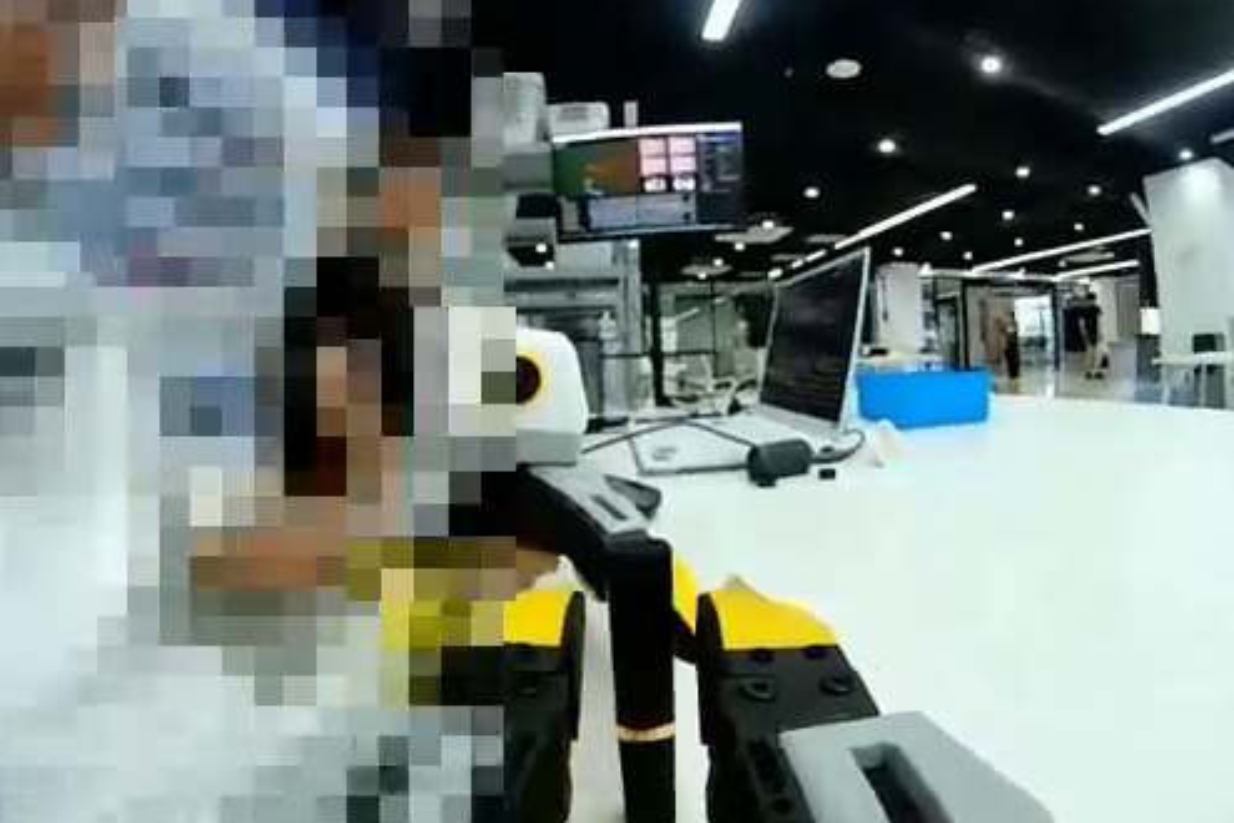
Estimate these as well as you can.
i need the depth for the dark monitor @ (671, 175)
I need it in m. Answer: 1.57 m
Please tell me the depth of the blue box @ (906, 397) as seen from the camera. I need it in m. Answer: 0.84 m
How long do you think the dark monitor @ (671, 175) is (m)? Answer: 0.59 m
